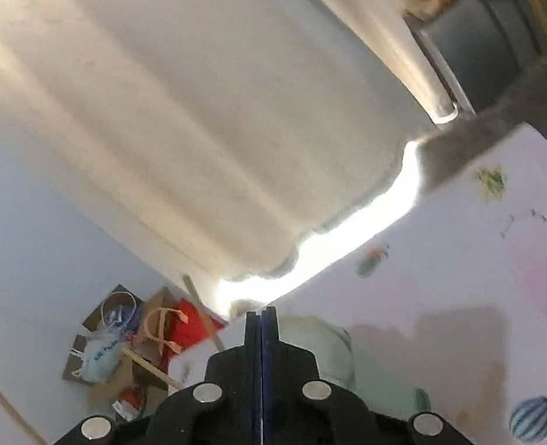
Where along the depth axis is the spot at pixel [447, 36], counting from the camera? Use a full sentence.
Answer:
The scene depth at the spot at pixel [447, 36] is 102.8 centimetres.
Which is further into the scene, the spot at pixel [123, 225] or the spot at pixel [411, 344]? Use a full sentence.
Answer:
Between the spot at pixel [411, 344] and the spot at pixel [123, 225], the one that lies farther from the camera is the spot at pixel [123, 225].
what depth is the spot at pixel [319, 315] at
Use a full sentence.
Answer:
The spot at pixel [319, 315] appears at a camera distance of 45.6 centimetres.
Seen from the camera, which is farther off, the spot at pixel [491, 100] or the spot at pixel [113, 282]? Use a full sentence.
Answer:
Between the spot at pixel [491, 100] and the spot at pixel [113, 282], the object deeper in the scene is the spot at pixel [113, 282].
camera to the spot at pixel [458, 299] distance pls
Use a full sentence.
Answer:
From where the picture was taken, the spot at pixel [458, 299] is about 32.6 centimetres away.
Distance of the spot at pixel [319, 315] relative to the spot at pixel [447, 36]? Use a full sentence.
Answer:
A string stretched from the spot at pixel [447, 36] to the spot at pixel [319, 315] would measure 111.1 centimetres.
